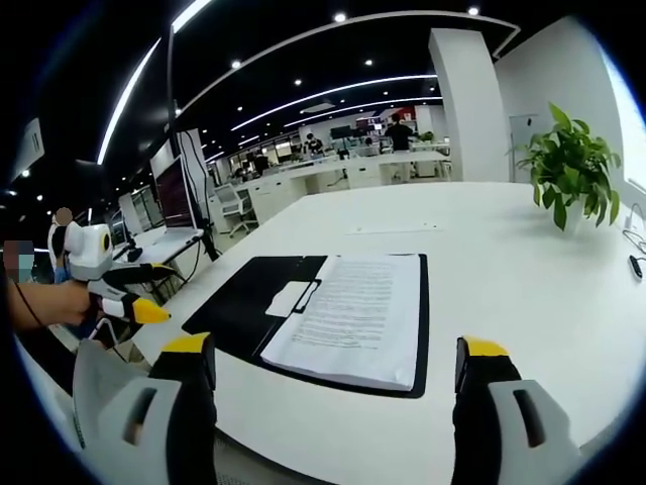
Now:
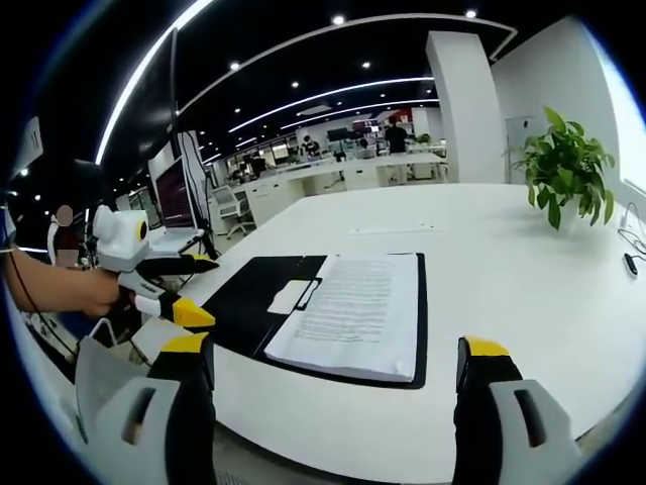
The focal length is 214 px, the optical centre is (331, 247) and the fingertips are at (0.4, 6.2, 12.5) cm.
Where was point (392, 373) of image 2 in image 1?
[390, 381]
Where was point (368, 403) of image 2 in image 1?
[365, 411]
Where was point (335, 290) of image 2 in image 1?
[334, 292]
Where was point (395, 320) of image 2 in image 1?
[395, 325]
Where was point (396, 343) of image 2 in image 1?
[395, 349]
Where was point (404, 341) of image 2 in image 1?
[403, 347]
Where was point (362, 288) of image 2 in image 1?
[362, 291]
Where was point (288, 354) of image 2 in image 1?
[284, 358]
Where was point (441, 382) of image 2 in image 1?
[441, 390]
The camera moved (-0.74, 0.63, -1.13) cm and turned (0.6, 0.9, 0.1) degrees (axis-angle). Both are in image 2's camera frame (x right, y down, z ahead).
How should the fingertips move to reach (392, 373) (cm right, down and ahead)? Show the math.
Same point in image 1: (390, 381)
Lens distortion: too large to triangulate
Depth by eye ≈ 21.3 cm
Right of the camera ≈ 7.2 cm
Down from the camera ≈ 14.8 cm
Offset = (right, down, depth) - fingertips = (7.2, 14.8, 21.3) - (0.4, 6.2, 12.5) = (6.8, 8.6, 8.8) cm
Would closing now pinch that exact spot? no
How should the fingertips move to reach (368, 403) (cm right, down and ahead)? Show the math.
Same point in image 1: (365, 411)
Lens distortion: too large to triangulate
Depth by eye ≈ 19.5 cm
Right of the camera ≈ 4.3 cm
Down from the camera ≈ 17.9 cm
Offset = (right, down, depth) - fingertips = (4.3, 17.9, 19.5) - (0.4, 6.2, 12.5) = (3.9, 11.7, 7.0) cm
Would closing now pinch that exact spot? no
